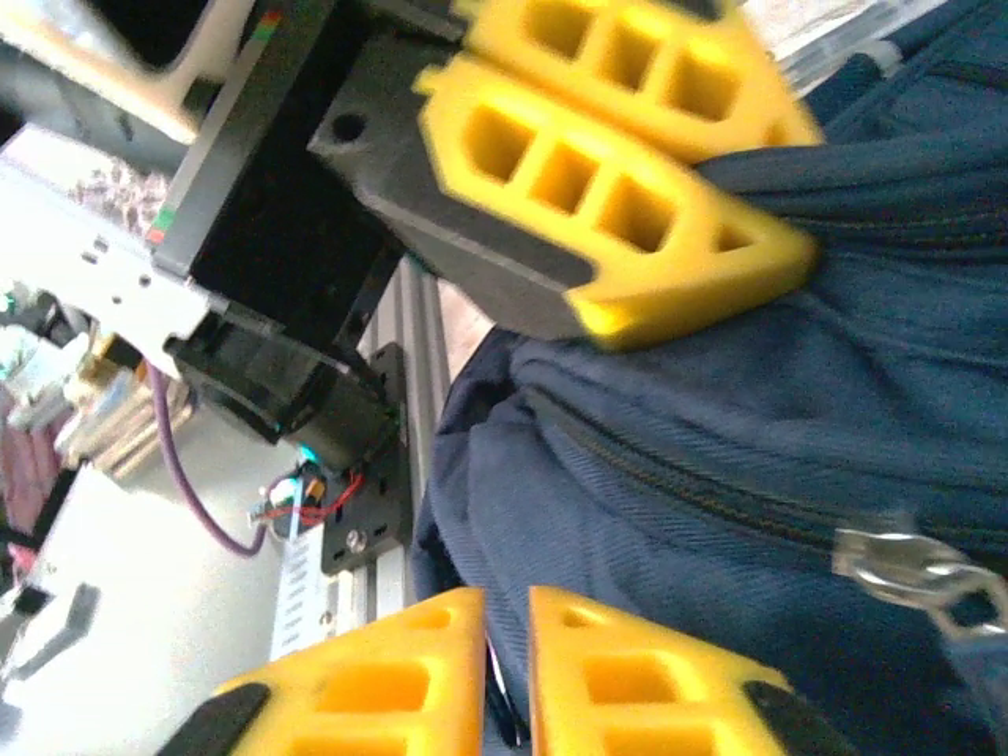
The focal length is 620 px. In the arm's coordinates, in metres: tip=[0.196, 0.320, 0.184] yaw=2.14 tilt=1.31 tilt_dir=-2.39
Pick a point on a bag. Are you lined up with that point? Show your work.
Bag: at (678, 481)
Going straight down, the gripper lands: below the picture
Error right in the picture ≈ 0.031 m
Error up in the picture ≈ 0.013 m
Picture right, in the arm's axes = (cos(yaw), sin(yaw)) = (cos(2.14), sin(2.14)) = (-0.539, 0.842)
Picture up, in the arm's axes = (-sin(yaw), cos(yaw)) = (-0.842, -0.539)
Move = error right * picture right + error up * picture up = 0.031 * (-0.539, 0.842) + 0.013 * (-0.842, -0.539) = (-0.028, 0.019) m
Target = tip + move = (0.196, 0.320) + (-0.028, 0.019) = (0.168, 0.339) m
Length of the move = sqrt((-0.028)^2 + 0.019^2) = 0.034 m
Lined up (within 0.02 m)? 0.034 >= 0.02, so no
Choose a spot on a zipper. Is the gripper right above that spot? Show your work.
Zipper: at (804, 523)
Going straight down, the gripper lands: below the picture
Error right in the picture ≈ 0.044 m
Error up in the picture ≈ 0.000 m
Picture right, in the arm's axes = (cos(yaw), sin(yaw)) = (cos(2.14), sin(2.14)) = (-0.539, 0.842)
Picture up, in the arm's axes = (-sin(yaw), cos(yaw)) = (-0.842, -0.539)
Move = error right * picture right + error up * picture up = 0.044 * (-0.539, 0.842) + 0.000 * (-0.842, -0.539) = (-0.024, 0.037) m
Target = tip + move = (0.196, 0.320) + (-0.024, 0.037) = (0.172, 0.357) m
Length of the move = sqrt((-0.024)^2 + 0.037^2) = 0.044 m
Lined up (within 0.02 m)? 0.044 >= 0.02, so no
